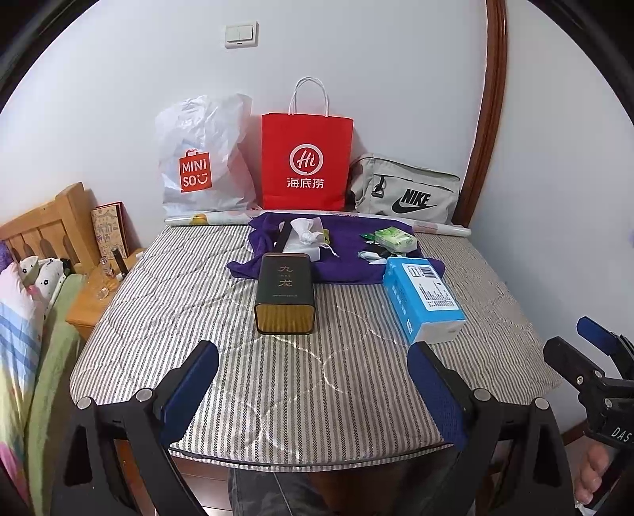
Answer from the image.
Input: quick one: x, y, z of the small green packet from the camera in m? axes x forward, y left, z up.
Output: (0.449, -0.162, 0.076)
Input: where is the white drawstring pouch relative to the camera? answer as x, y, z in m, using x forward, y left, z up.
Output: (0.443, 0.015, 0.072)
